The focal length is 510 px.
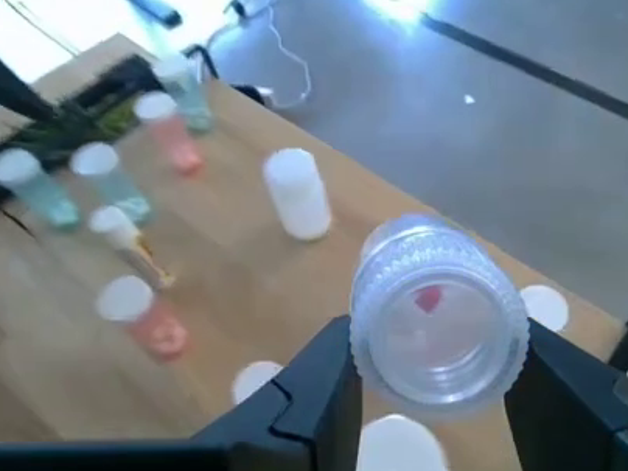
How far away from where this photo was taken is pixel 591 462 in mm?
60

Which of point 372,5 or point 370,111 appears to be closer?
point 370,111

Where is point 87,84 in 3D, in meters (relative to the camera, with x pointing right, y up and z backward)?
(-0.293, 0.198, -0.715)

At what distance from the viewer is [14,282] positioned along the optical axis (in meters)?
0.57

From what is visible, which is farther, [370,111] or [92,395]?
[370,111]

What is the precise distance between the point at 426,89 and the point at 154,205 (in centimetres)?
161.8

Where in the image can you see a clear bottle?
[434,307]

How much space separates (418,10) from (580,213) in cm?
117.1

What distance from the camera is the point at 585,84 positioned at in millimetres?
1722

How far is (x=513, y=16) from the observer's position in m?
1.99

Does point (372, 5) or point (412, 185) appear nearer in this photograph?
point (412, 185)

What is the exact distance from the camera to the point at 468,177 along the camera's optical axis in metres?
1.58

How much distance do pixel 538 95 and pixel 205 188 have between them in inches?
65.51

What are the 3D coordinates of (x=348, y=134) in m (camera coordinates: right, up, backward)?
(0.128, 0.352, -1.772)

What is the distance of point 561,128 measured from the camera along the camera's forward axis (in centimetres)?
163.0

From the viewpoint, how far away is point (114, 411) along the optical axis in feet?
1.54

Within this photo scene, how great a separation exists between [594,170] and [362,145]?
76.4 cm

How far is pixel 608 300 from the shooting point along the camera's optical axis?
1.27 meters
